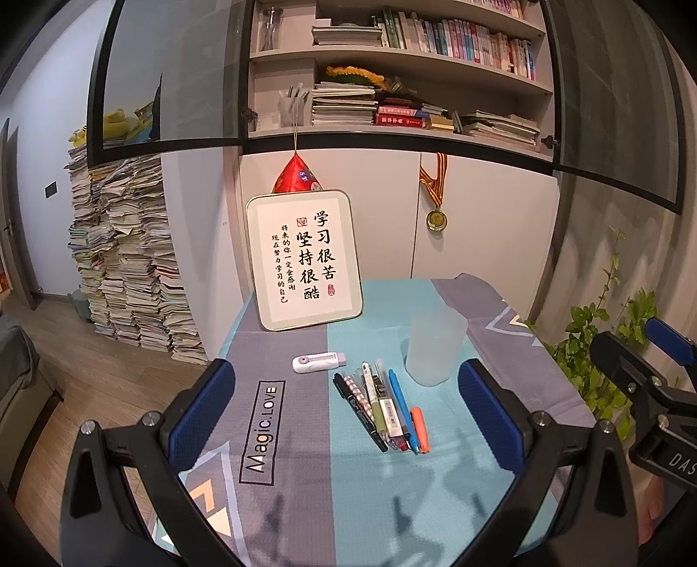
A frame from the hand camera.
Q: distance between the spot at (320,317) and the spot at (536,190)? In mm, please.
Answer:
789
I want to know how far the spot at (468,463) is from the camera. In mm, please.
Answer:
233
What is the depth value of the spot at (320,317)? In mm, please.
Answer:
472
From the viewpoint of this shot, is the spot at (133,335) under 500 mm away? True or false?
Answer:
false
What is the Euclidean distance between the spot at (228,124) and the spot at (394,137)? In mm, please.
Answer:
460
At what distance from the camera does the spot at (276,191) appear? In mm, please.
Answer:
621
Which one is closer to the lens, the spot at (228,124) or the spot at (536,190), in this image?
Answer:
spot at (228,124)
